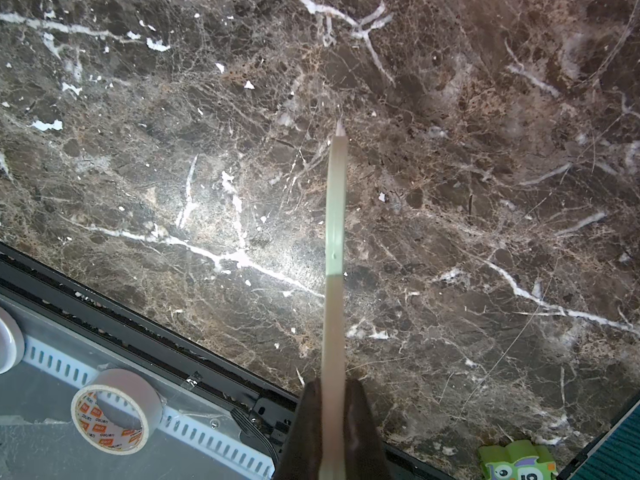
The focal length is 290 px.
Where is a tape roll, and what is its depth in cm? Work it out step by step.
Pixel: (119, 386)
Edges: (86, 439), (150, 385)
Apparent size = sqrt((150 - 86)**2 + (439 - 385)**2) = 84 px
Real size ~ 9.6 cm
Distance from the camera = focal length * real size / apparent size = 290 * 9.6 / 84 = 33.1 cm
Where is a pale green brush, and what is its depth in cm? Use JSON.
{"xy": [334, 407], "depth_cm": 8.1}
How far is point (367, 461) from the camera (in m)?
0.06
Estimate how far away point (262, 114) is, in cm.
25.8
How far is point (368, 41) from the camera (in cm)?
23.7
